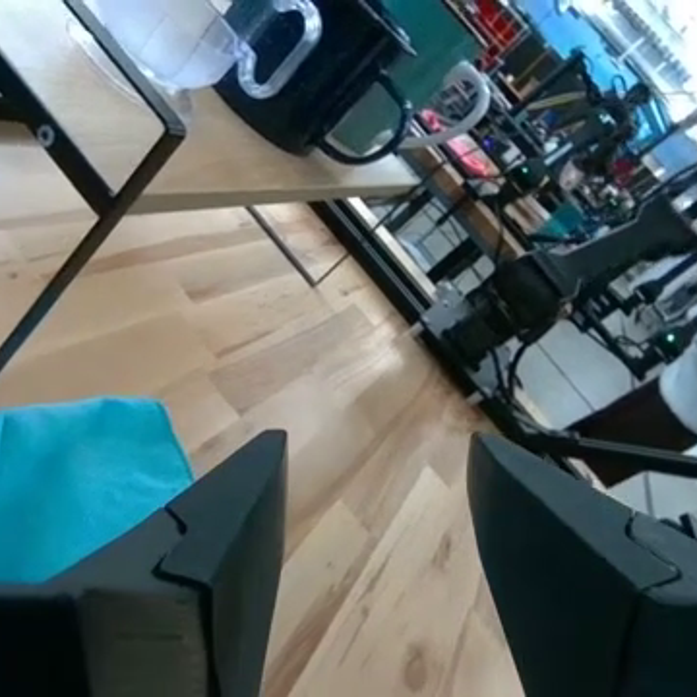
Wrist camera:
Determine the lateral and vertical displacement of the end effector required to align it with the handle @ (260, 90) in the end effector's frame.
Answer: 0.043 metres left, 0.071 metres up
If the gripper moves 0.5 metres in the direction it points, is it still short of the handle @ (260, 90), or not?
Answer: No
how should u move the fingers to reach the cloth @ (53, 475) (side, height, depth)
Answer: 0.140 metres left, 0.097 metres down, 0.157 metres forward
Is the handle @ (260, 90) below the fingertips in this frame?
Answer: No
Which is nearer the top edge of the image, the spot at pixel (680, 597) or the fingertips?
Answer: The fingertips
